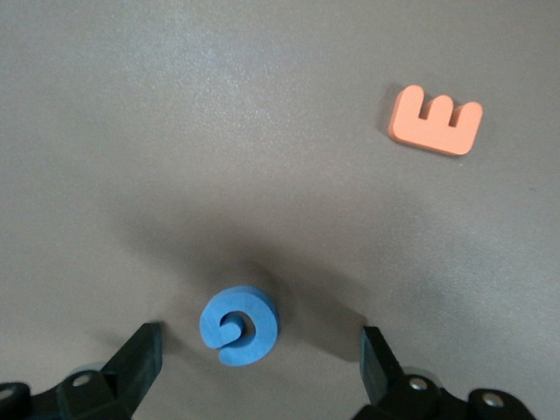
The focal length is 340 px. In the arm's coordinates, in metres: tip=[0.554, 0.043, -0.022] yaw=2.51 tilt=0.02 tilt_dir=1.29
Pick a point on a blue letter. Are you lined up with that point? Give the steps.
Blue letter: at (238, 325)
Going straight down, the gripper lands at: (261, 342)
Gap right in the picture ≈ -0.009 m
Gap up in the picture ≈ 0.019 m
Picture right, in the arm's axes = (cos(yaw), sin(yaw)) = (cos(2.51), sin(2.51)) = (-0.807, 0.590)
Picture up, in the arm's axes = (-sin(yaw), cos(yaw)) = (-0.590, -0.807)
Move = gap right · picture right + gap up · picture up = -0.009 · (-0.807, 0.590) + 0.019 · (-0.590, -0.807) = (-0.004, -0.021) m
New position = tip + move = (0.554, 0.043) + (-0.004, -0.021) = (0.550, 0.022) m
Length of the move = √((-0.004)² + (-0.021)²) = 0.021 m
Lined up (within 0.02 m)? 0.021 ≥ 0.02, so no
